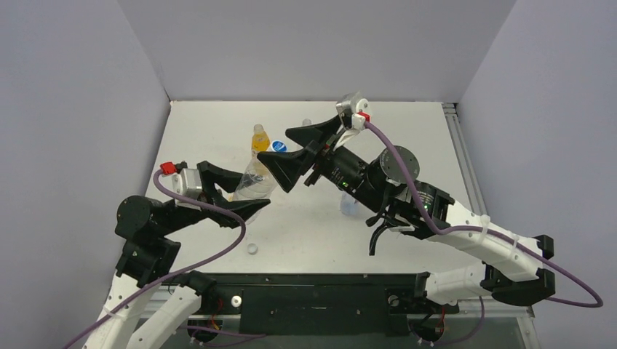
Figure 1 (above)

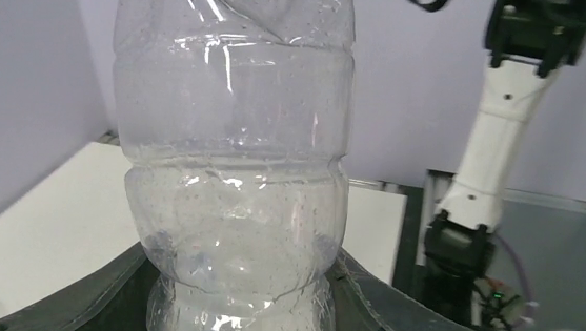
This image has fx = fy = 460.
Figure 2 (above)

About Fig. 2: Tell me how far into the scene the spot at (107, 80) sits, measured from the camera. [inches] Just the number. 40.3
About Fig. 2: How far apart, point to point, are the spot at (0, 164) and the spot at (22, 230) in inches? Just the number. 5.3
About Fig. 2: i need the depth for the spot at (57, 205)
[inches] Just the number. 32.4
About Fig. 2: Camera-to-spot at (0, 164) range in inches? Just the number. 31.3
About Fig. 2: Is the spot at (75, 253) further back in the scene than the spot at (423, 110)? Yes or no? No
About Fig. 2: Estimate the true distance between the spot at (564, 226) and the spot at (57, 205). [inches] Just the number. 35.6
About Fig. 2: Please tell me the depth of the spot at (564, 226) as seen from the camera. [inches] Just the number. 31.4
